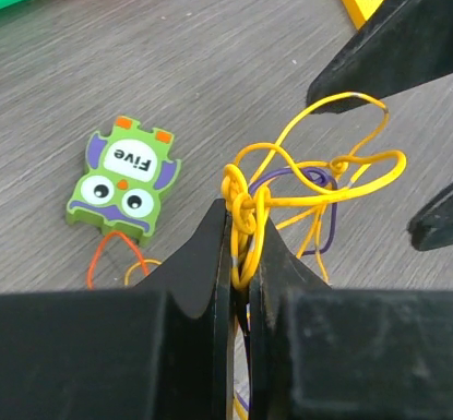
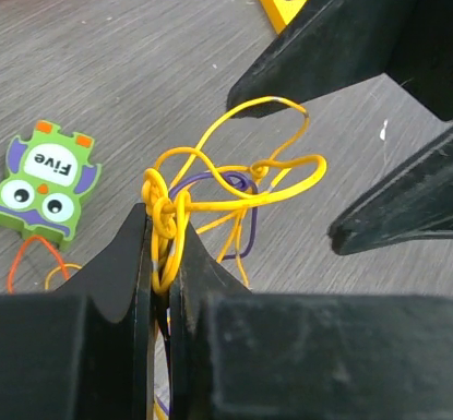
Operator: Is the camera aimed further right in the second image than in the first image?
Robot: yes
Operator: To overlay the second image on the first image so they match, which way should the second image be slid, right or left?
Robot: right
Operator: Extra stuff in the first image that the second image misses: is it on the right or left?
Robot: left
